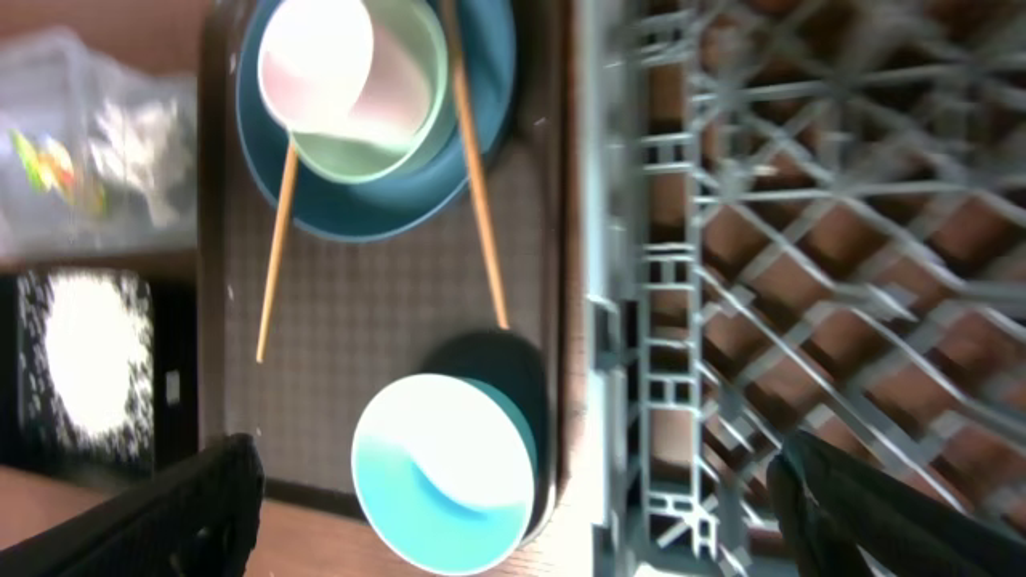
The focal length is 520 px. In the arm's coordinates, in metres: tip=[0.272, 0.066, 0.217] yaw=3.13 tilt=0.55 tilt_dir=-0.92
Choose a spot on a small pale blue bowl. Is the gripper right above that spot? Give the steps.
Small pale blue bowl: at (443, 441)
Going straight down, the gripper lands at: (628, 362)
Gap right in the picture ≈ -0.135 m
Gap up in the picture ≈ -0.073 m
Picture right, in the arm's axes = (cos(yaw), sin(yaw)) = (cos(3.13), sin(3.13)) = (-1.000, 0.012)
Picture up, in the arm's axes = (-sin(yaw), cos(yaw)) = (-0.012, -1.000)
Move = gap right × picture right + gap up × picture up = -0.135 × (-1.000, 0.012) + (-0.073) × (-0.012, -1.000) = (0.136, 0.071) m
Target = tip + move = (0.272, 0.066) + (0.136, 0.071) = (0.408, 0.137) m
Length of the move = √(0.136² + 0.071²) = 0.153 m
Lined up (within 0.02 m)? 0.153 ≥ 0.02, so no
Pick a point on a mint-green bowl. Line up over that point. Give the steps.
Mint-green bowl: at (347, 161)
Going straight down, the gripper lands at: (628, 362)
Gap right in the picture ≈ -0.181 m
Gap up in the picture ≈ 0.114 m
Picture right, in the arm's axes = (cos(yaw), sin(yaw)) = (cos(3.13), sin(3.13)) = (-1.000, 0.012)
Picture up, in the arm's axes = (-sin(yaw), cos(yaw)) = (-0.012, -1.000)
Move = gap right × picture right + gap up × picture up = -0.181 × (-1.000, 0.012) + 0.114 × (-0.012, -1.000) = (0.180, -0.116) m
Target = tip + move = (0.272, 0.066) + (0.180, -0.116) = (0.452, -0.050) m
Length of the move = √(0.180² + (-0.116)²) = 0.214 m
Lined up before the move (within 0.02 m)? 0.214 ≥ 0.02, so no
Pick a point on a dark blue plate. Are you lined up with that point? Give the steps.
Dark blue plate: at (355, 213)
Going straight down, the gripper lands at: (628, 362)
Gap right in the picture ≈ -0.193 m
Gap up in the picture ≈ 0.084 m
Picture right, in the arm's axes = (cos(yaw), sin(yaw)) = (cos(3.13), sin(3.13)) = (-1.000, 0.012)
Picture up, in the arm's axes = (-sin(yaw), cos(yaw)) = (-0.012, -1.000)
Move = gap right × picture right + gap up × picture up = -0.193 × (-1.000, 0.012) + 0.084 × (-0.012, -1.000) = (0.192, -0.086) m
Target = tip + move = (0.272, 0.066) + (0.192, -0.086) = (0.464, -0.020) m
Length of the move = √(0.192² + (-0.086)²) = 0.210 m
Lined up (within 0.02 m)? 0.210 ≥ 0.02, so no
